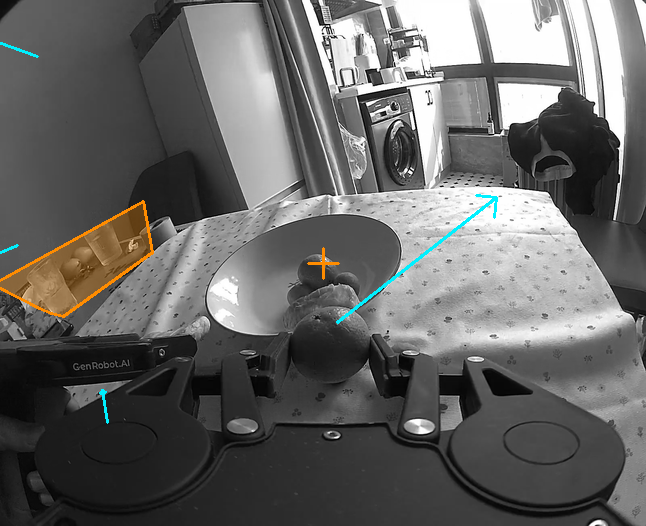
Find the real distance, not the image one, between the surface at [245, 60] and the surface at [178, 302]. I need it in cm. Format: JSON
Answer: {"estimate_cm": 100.3}
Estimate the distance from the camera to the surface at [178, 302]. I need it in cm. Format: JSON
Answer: {"estimate_cm": 36.3}
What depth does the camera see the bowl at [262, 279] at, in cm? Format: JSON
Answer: {"estimate_cm": 34.5}
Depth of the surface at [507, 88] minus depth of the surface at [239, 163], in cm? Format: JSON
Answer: {"estimate_cm": 87.3}
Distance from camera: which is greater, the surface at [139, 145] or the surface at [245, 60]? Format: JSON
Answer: {"estimate": "surface at [139, 145]"}
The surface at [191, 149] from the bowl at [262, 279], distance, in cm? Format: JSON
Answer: {"estimate_cm": 100.9}
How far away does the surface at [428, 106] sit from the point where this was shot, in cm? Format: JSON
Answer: {"estimate_cm": 204.0}
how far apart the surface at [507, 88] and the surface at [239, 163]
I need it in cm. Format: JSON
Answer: {"estimate_cm": 231.5}
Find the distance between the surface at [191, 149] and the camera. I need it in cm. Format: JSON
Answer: {"estimate_cm": 107.5}
